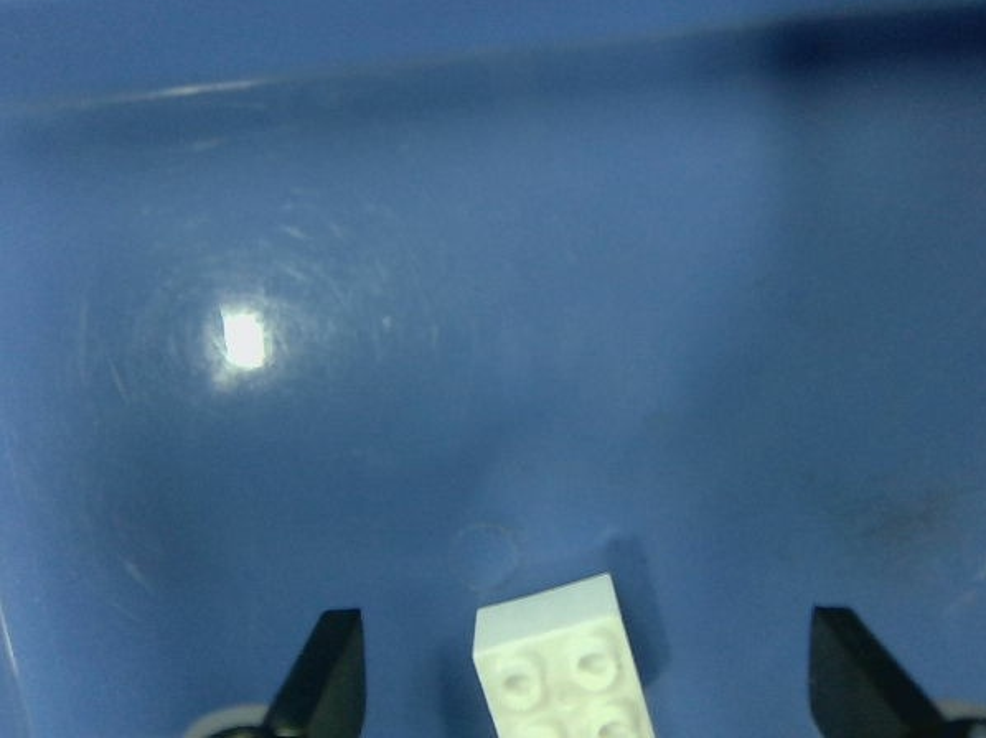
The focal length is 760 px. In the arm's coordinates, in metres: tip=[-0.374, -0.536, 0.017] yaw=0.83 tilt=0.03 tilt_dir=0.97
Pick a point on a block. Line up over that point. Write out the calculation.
Block: pixel (551, 651)
Spot straight below the gripper: (590, 617)
Error right in the picture ~ -0.007 m
Error up in the picture ~ -0.007 m
Picture right, in the arm's axes = (cos(yaw), sin(yaw)) = (cos(0.83), sin(0.83)) = (0.675, 0.738)
Picture up, in the arm's axes = (-sin(yaw), cos(yaw)) = (-0.738, 0.675)
Move = error right * picture right + error up * picture up = -0.007 * (0.675, 0.738) + (-0.007) * (-0.738, 0.675) = (0.000, -0.010) m
Goal = tip + move = (-0.374, -0.536) + (0.000, -0.010) = (-0.374, -0.546) m
Distance to move = sqrt(0.000**2 + (-0.010)**2) = 0.010 m
Lined up before moving (within 0.02 m)? 0.010 < 0.02, so yes
